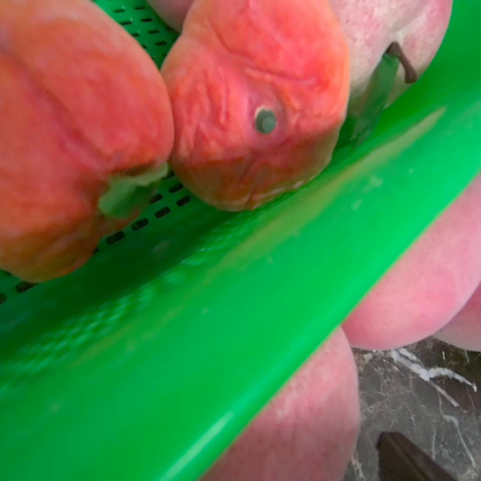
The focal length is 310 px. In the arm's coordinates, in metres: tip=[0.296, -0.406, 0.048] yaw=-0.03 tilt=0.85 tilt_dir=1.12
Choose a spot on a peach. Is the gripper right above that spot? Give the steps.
Peach: at (16, 94)
Going straight down, the gripper lands at: (228, 445)
Gap right in the image ≈ -0.062 m
Gap up in the image ≈ 0.069 m
Image right, in the arm's axes = (cos(yaw), sin(yaw)) = (cos(-0.03), sin(-0.03)) = (1.000, -0.030)
Image up, in the arm's axes = (-sin(yaw), cos(yaw)) = (0.030, 1.000)
Move = gap right × image right + gap up × image up = -0.062 × (1.000, -0.030) + 0.069 × (0.030, 1.000) = (-0.060, 0.071) m
Goal = tip + move = (0.296, -0.406) + (-0.060, 0.071) = (0.236, -0.335) m
Length of the move = √((-0.060)² + 0.071²) = 0.093 m
Lined up (within 0.02 m)? 0.093 ≥ 0.02, so no
